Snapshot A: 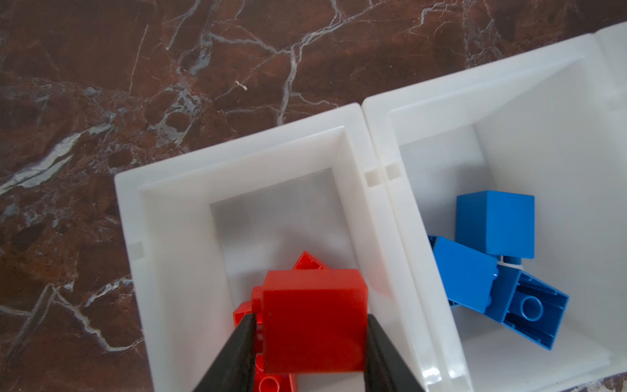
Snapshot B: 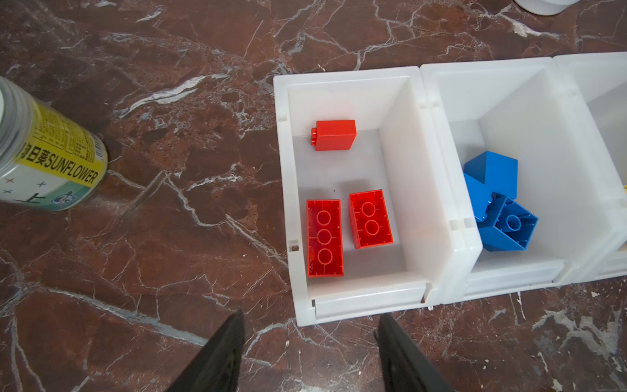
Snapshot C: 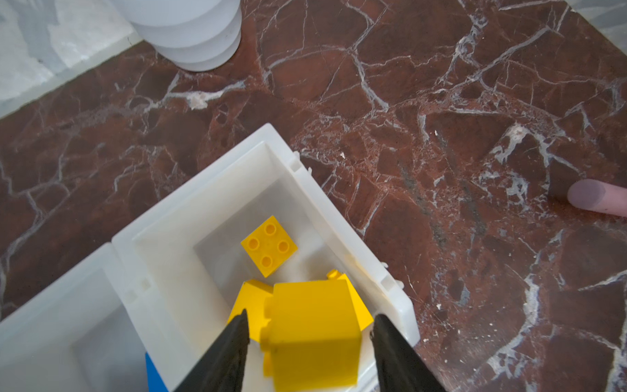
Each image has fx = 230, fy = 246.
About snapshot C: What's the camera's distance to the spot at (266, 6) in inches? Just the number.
11.0
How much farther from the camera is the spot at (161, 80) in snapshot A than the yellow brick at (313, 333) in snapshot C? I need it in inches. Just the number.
3.9
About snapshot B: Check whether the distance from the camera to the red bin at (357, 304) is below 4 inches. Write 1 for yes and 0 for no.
0
